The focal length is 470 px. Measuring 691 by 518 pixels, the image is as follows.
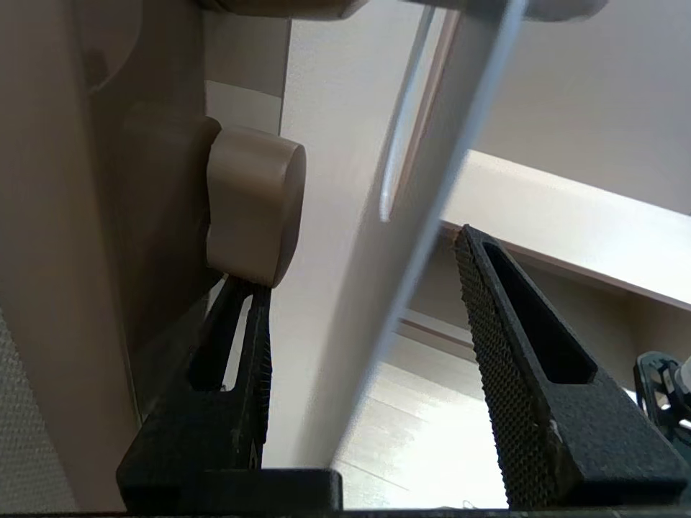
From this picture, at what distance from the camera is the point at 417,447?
117.7cm

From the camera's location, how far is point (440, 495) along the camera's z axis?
1.090 m

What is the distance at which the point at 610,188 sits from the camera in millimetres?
1221

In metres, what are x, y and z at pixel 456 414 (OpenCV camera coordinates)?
(0.302, 0.424, 1.279)

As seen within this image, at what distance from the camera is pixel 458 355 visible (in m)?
1.423

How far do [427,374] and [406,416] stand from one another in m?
0.163

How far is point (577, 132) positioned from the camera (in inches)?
46.81

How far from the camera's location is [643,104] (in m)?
1.117

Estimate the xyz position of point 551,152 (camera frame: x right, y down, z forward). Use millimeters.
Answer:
(531, -277, 1230)

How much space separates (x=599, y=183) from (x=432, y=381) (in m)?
0.690

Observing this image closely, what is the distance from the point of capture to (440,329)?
1.433 metres

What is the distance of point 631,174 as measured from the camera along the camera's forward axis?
47.59 inches

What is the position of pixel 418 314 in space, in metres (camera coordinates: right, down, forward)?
(0.224, 0.173, 1.453)

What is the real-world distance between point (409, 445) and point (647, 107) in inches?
39.14

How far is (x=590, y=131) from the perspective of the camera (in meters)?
1.180
